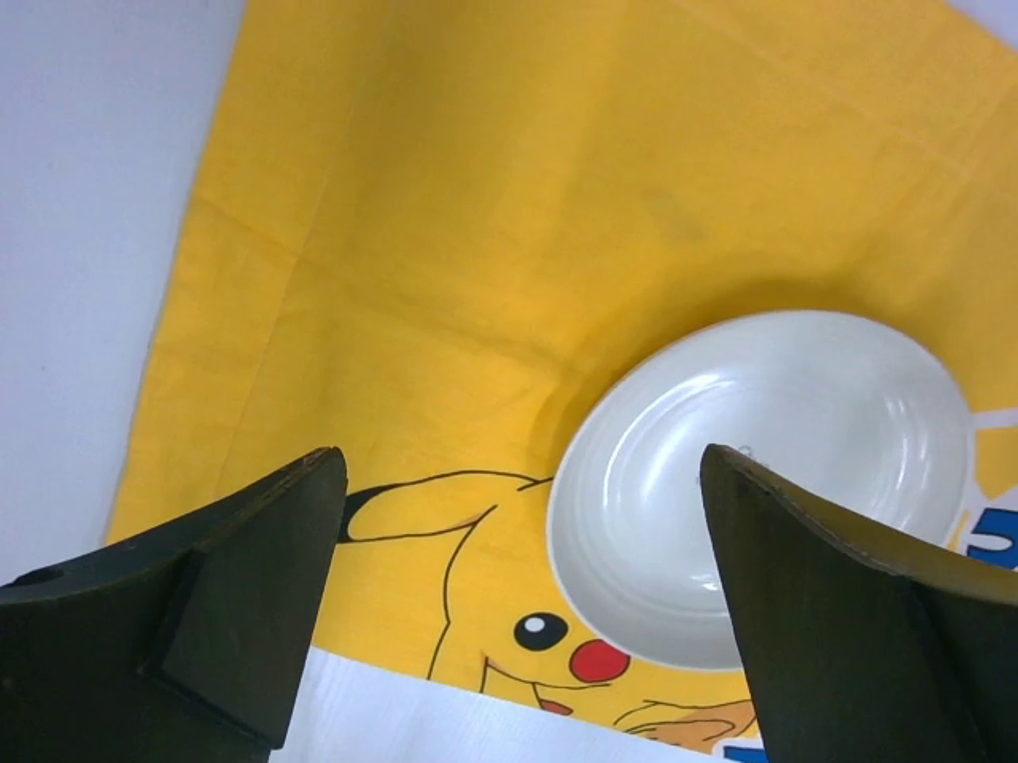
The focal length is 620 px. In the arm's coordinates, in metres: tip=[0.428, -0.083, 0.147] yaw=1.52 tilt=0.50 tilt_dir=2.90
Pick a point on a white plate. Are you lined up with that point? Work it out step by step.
White plate: pixel (832, 398)
Going straight down, the gripper lands at: (494, 320)
Gap right in the image ~ 0.152 m
Gap up in the image ~ -0.039 m
Image right, in the arm's axes = (cos(yaw), sin(yaw)) = (cos(1.52), sin(1.52)) = (0.051, 0.999)
Image up, in the arm's axes = (-sin(yaw), cos(yaw)) = (-0.999, 0.051)
Move = gap right * image right + gap up * image up = 0.152 * (0.051, 0.999) + (-0.039) * (-0.999, 0.051) = (0.047, 0.150) m
New position = tip + move = (0.428, -0.083) + (0.047, 0.150) = (0.475, 0.067) m
Length of the move = sqrt(0.047**2 + 0.150**2) = 0.157 m
Lined up (within 0.02 m)? 0.157 >= 0.02, so no
